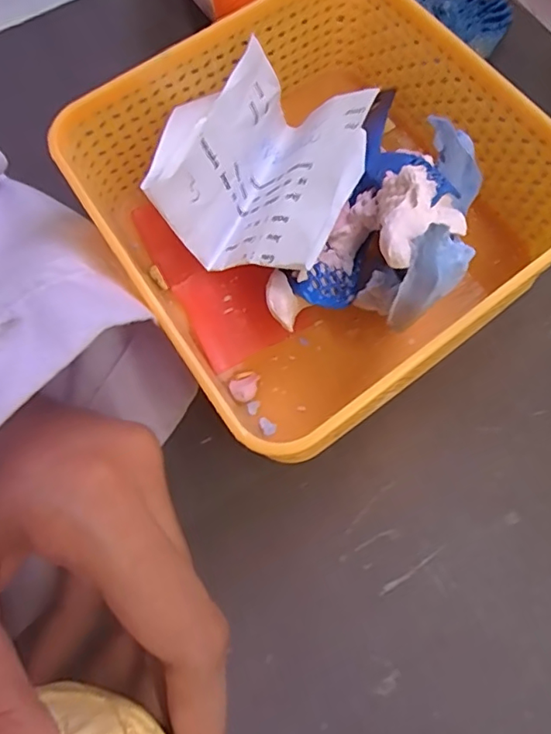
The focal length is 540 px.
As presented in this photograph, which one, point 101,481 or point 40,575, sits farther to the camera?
point 40,575

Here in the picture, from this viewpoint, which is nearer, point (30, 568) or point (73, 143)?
point (73, 143)

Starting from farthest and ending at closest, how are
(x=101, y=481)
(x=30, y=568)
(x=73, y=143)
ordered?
(x=30, y=568), (x=73, y=143), (x=101, y=481)

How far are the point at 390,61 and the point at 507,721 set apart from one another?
22.4cm

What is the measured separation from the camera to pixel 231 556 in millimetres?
194

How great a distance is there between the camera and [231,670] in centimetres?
18.7

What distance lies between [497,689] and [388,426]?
0.08 meters

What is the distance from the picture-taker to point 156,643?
0.13 meters

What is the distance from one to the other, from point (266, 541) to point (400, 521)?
0.149 feet

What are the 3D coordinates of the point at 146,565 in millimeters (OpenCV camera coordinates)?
(-29, 43, 134)

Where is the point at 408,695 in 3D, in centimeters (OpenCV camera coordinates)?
(4.0, 9.6, 18.2)

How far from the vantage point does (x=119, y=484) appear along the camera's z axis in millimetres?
140

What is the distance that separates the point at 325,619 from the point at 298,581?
13 millimetres

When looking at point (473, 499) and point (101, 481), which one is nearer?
point (101, 481)

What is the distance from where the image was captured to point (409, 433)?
0.20m

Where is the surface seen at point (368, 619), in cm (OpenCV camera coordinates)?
(3.0, 7.7, 18.7)

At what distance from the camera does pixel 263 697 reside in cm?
18.6

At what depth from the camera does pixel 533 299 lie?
0.661 feet

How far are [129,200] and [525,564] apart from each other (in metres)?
0.19

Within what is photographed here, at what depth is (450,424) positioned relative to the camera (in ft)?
0.65

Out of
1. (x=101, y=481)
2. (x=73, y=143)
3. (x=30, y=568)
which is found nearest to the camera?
(x=101, y=481)

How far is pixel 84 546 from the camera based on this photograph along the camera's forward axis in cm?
13.2

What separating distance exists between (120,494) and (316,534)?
0.260ft
